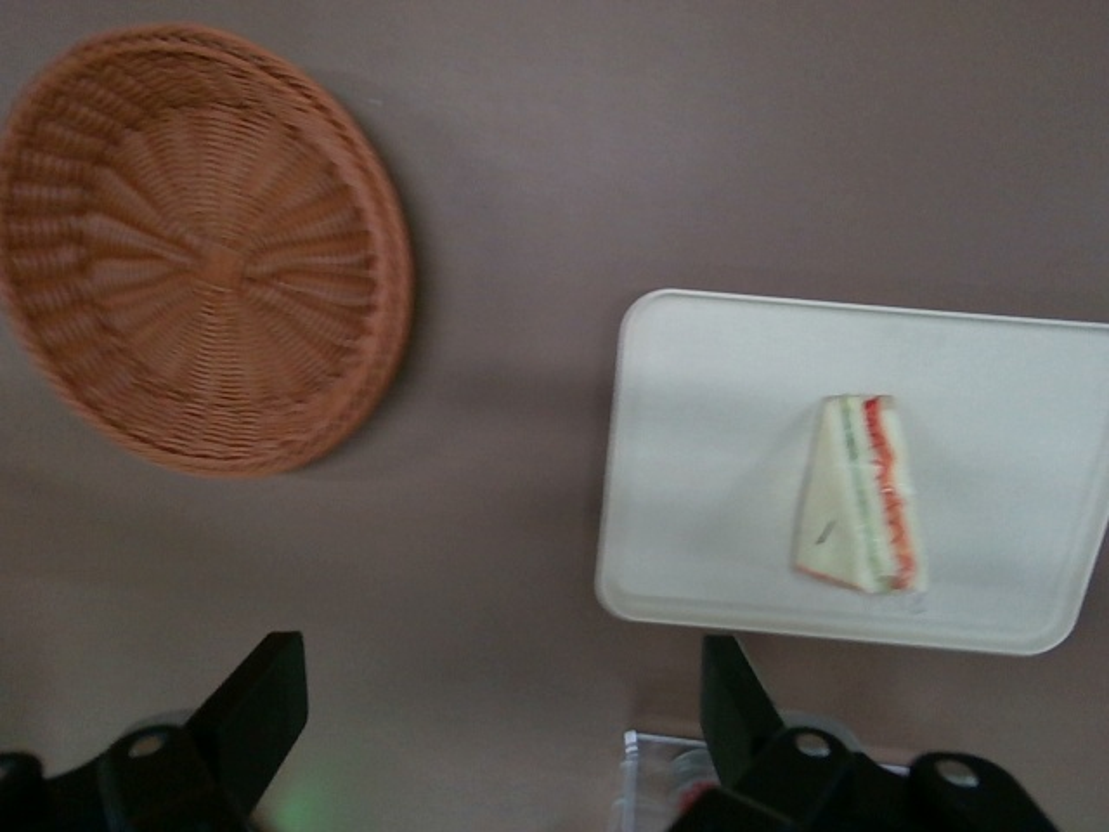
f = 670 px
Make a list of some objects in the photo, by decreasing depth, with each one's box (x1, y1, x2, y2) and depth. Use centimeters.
clear plastic container: [610, 730, 717, 832]; 58.2 cm
white rectangular tray: [596, 289, 1109, 653]; 49.2 cm
brown wicker basket: [0, 24, 412, 475]; 48.4 cm

